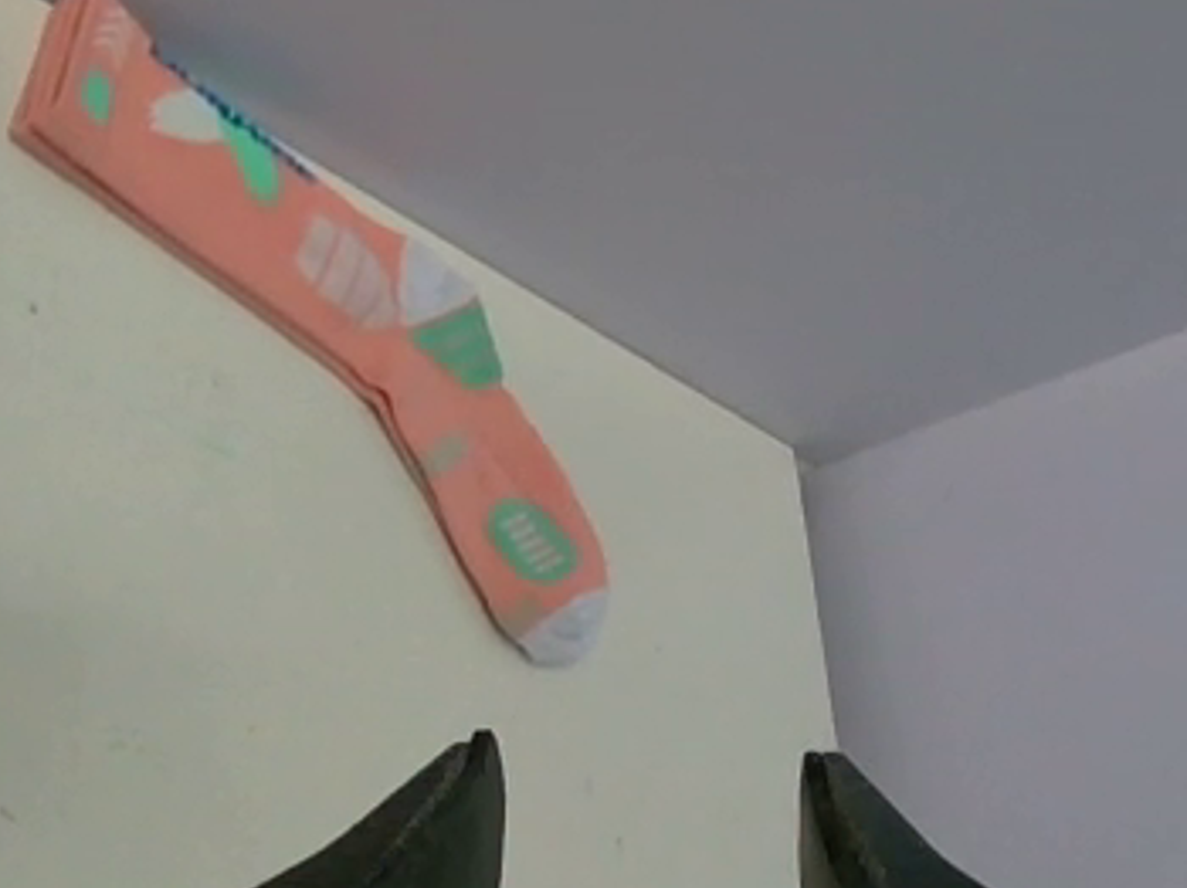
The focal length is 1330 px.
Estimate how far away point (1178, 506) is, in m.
0.891
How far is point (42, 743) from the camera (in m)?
0.461
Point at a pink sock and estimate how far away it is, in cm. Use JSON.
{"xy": [317, 252], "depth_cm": 62.1}
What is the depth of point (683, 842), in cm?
76.7
